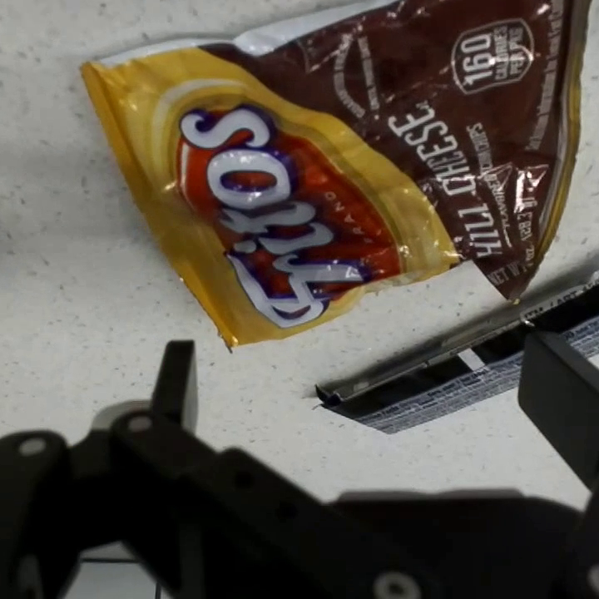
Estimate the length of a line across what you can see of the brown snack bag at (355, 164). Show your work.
True size ≈ 13.3 cm
Opposite edges: (137, 201), (578, 127)
Size in the image = √((578 - 137)² + (201 - 127)²) = 447 px
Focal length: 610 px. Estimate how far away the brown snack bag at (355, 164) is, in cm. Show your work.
Depth = focal length · true size / size in the image = 610 · 13.3 / 447 = 18.1 cm
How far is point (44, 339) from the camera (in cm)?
27.6
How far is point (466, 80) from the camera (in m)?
0.159
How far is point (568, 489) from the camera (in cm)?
39.8
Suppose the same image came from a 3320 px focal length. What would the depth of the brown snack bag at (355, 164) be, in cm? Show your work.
Depth = focal length · true size / size in the image = 3320 · 13.3 / 447 = 98.8 cm
